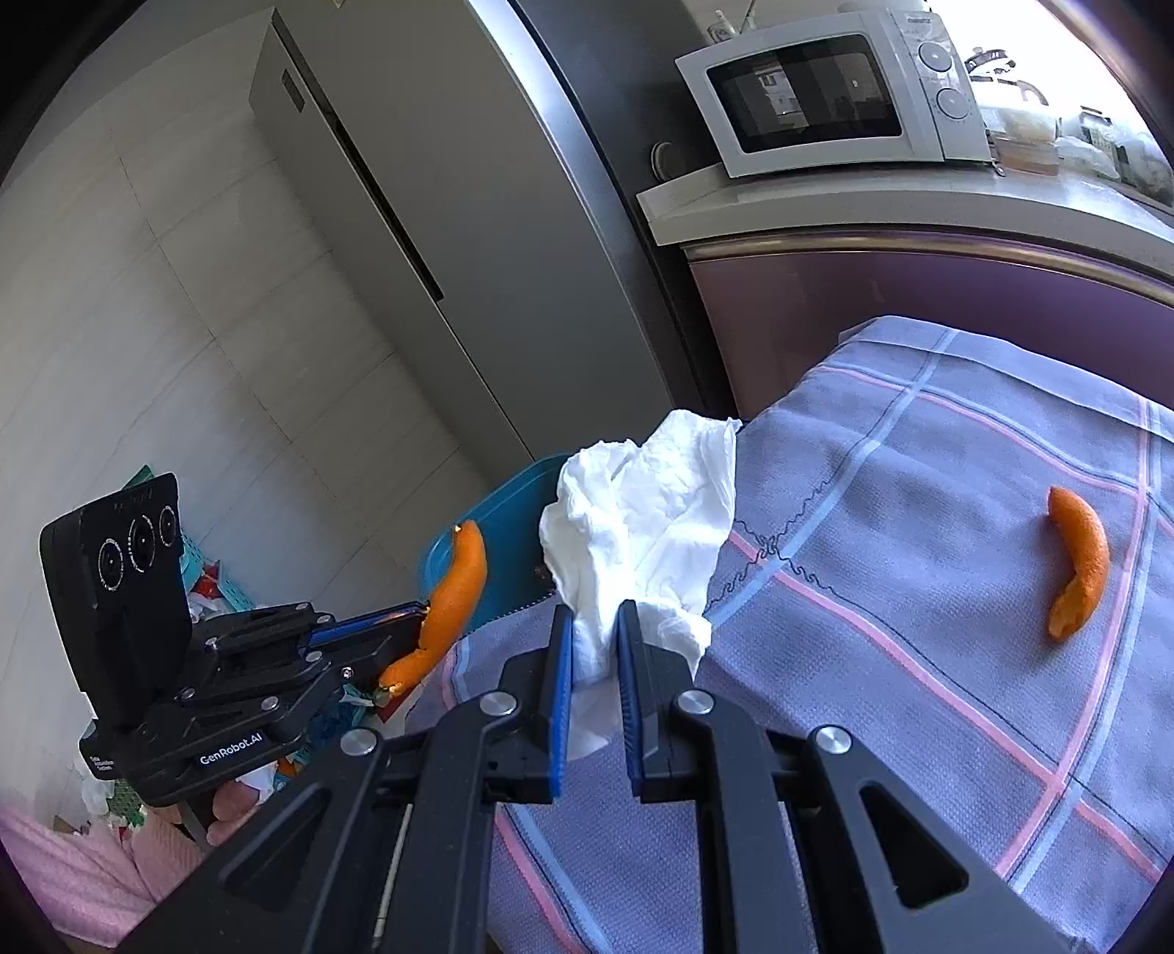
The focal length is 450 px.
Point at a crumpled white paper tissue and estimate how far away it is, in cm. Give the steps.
Location: (646, 507)
Edge pixels: (552, 579), (707, 591)
Size in the image = √((707 - 552)² + (591 - 579)²) = 155 px
Physical size ≈ 4.7 cm
Depth = focal length × physical size / size in the image = 450 × 4.7 / 155 = 13.6 cm
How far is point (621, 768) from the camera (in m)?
0.159
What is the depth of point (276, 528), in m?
1.127
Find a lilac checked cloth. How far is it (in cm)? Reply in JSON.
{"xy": [918, 514], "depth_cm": 17.1}
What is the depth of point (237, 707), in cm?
10.8
